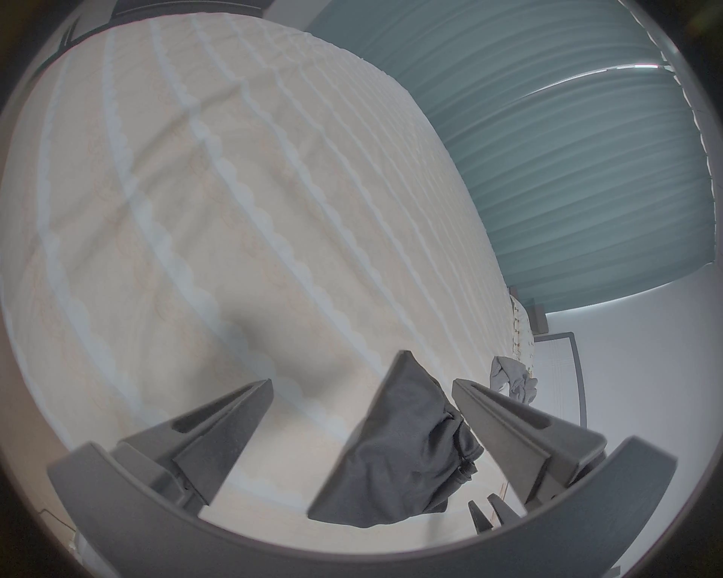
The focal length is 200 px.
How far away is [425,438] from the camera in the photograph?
19.2cm

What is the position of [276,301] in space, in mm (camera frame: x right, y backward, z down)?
(-65, -147, 10)

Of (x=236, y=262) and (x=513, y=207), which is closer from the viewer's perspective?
(x=236, y=262)

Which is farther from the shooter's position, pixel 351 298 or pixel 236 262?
pixel 351 298

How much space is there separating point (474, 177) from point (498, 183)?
170 millimetres

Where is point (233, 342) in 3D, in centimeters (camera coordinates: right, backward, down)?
(-8.7, -11.7, 3.7)

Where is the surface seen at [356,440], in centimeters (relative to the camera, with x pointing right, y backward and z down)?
(-0.3, -16.3, 14.9)

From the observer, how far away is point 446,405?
0.853 ft

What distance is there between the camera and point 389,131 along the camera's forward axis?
381 mm

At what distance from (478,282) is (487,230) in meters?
1.041

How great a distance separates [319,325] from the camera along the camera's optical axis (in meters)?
0.168

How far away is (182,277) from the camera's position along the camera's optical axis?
0.102 metres

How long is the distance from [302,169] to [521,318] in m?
1.470

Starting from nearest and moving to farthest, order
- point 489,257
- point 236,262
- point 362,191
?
point 236,262, point 362,191, point 489,257

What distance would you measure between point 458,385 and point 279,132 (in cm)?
27.8

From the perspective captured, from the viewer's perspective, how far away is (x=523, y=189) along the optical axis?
998 millimetres

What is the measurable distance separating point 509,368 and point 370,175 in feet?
2.229

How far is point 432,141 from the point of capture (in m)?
0.697

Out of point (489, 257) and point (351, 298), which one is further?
point (489, 257)

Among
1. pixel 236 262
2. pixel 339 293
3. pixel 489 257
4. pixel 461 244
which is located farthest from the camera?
pixel 489 257

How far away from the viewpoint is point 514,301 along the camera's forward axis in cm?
118.4

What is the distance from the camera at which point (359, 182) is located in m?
0.249

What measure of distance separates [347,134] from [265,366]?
0.333 m
